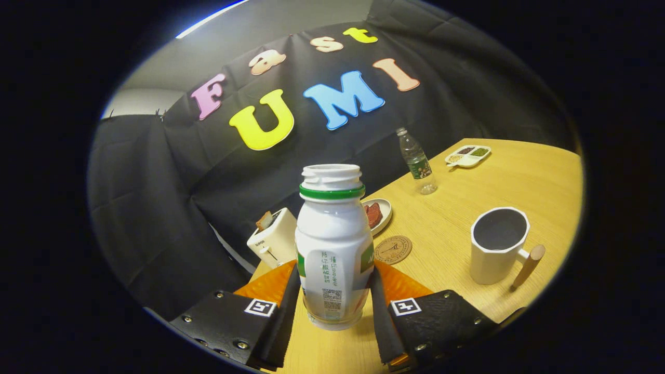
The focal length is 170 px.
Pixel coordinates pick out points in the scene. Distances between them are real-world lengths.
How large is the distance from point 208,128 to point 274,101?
1.342 ft

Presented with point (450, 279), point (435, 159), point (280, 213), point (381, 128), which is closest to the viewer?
point (450, 279)

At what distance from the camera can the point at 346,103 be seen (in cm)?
72.8

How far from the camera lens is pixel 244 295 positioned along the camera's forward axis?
73 mm

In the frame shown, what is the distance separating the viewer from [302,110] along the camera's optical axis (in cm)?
71.5

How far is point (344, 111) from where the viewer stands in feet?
2.412

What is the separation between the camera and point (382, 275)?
10.7cm

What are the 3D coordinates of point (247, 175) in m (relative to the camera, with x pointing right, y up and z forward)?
(-0.437, 0.100, 0.735)

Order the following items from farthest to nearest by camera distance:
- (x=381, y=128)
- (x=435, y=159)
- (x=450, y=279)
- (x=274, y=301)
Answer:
(x=381, y=128)
(x=435, y=159)
(x=450, y=279)
(x=274, y=301)

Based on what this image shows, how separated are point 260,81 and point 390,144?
2.662 ft

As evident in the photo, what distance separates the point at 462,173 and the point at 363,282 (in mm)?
526

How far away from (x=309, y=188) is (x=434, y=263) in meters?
0.279

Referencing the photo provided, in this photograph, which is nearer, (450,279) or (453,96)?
(450,279)

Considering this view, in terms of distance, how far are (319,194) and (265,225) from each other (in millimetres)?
429

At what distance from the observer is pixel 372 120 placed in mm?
751

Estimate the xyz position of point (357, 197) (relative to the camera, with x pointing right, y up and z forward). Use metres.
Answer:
(0.011, -0.002, 0.094)

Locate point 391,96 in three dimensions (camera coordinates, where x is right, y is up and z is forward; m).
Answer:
(0.283, 0.592, 0.728)

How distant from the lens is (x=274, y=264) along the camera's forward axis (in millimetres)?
428

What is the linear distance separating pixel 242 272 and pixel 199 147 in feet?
2.679

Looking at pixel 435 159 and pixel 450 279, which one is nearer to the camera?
pixel 450 279

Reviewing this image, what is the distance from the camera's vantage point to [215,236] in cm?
70.9

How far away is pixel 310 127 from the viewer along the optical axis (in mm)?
736

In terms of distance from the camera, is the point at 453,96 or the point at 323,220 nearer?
the point at 323,220
